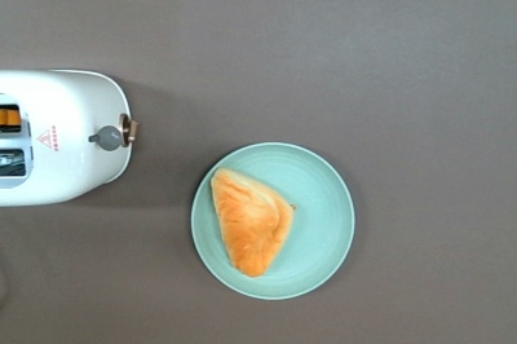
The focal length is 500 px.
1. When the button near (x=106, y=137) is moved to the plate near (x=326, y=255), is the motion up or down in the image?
Down
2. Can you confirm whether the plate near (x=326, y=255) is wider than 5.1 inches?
Yep
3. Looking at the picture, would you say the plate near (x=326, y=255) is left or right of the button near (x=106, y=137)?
Right
